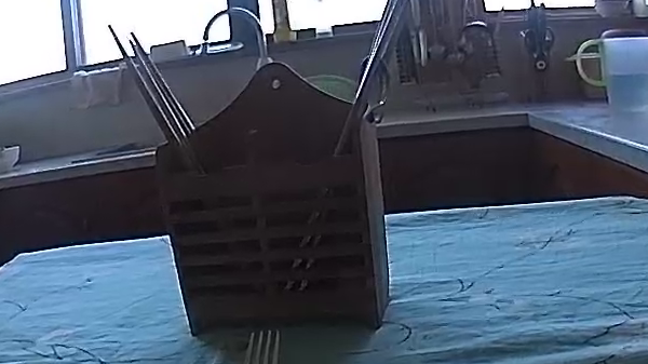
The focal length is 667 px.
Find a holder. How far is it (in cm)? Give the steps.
Position in the image: (279, 220)
Opposite edges: (161, 201), (381, 192)
Size in the image = sqrt((381 - 161)^2 + (201 - 192)^2) = 220 px
Physical size ≈ 15.4 cm
Depth = focal length * physical size / size in the image = 667 * 15.4 / 220 = 46.7 cm
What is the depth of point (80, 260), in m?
0.733
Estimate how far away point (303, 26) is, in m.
2.066
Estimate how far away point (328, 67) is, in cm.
198.6
